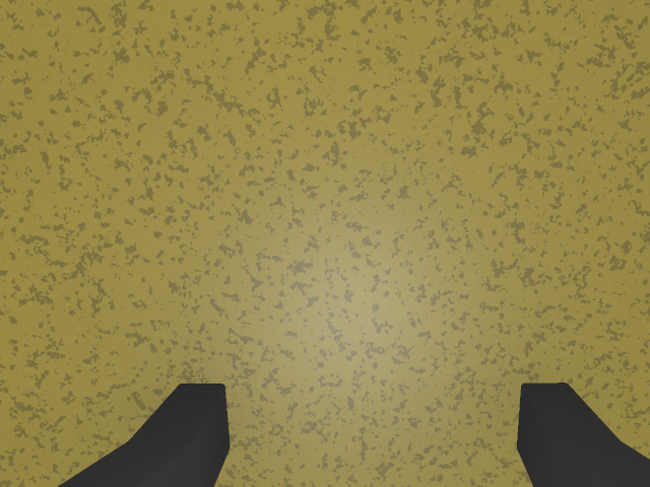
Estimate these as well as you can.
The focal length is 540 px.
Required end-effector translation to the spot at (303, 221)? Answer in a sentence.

Expressed in the hand's own frame, the displacement to the spot at (303, 221) is 1.3 cm to the left, 3.8 cm up and 0.5 cm forward.

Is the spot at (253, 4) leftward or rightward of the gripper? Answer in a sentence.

In this image, the spot at (253, 4) sits on the gripper's left.

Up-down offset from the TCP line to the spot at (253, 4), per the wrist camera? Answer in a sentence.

In gripper coordinates, the vertical delta from the gripper's pointing axis to the spot at (253, 4) is 7.6 cm up.

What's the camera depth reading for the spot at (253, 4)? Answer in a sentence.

Along the camera's viewing axis, the spot at (253, 4) is 9.4 cm out.

